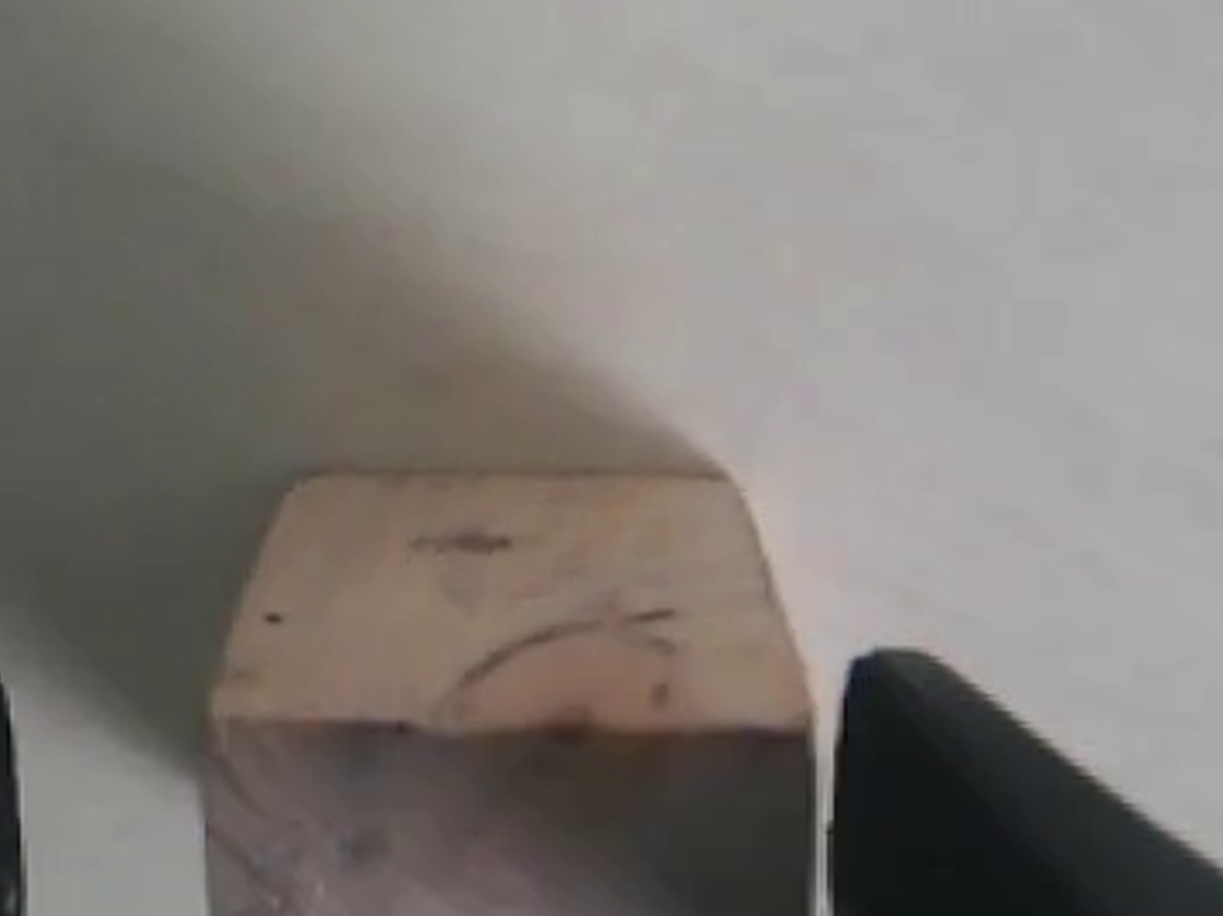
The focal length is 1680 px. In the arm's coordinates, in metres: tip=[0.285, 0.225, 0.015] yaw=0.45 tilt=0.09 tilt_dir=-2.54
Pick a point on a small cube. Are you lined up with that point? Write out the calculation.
Small cube: pixel (517, 828)
Going straight down, the gripper lands at: (425, 791)
Gap right in the picture: about 0.007 m
Gap up in the picture: about 0.005 m, ignoring height (the point only appears below the landing spot because of the viewpoint)
Picture right, in the arm's axes = (cos(yaw), sin(yaw)) = (cos(0.45), sin(0.45)) = (0.900, 0.435)
Picture up, in the arm's axes = (-sin(yaw), cos(yaw)) = (-0.435, 0.900)
Move = gap right * picture right + gap up * picture up = 0.007 * (0.900, 0.435) + 0.005 * (-0.435, 0.900) = (0.004, 0.008) m
Goal = tip + move = (0.285, 0.225) + (0.004, 0.008) = (0.289, 0.233) m
Distance to move = sqrt(0.004^2 + 0.008^2) = 0.009 m
Lined up (within 0.02 m)? 0.009 < 0.02, so yes
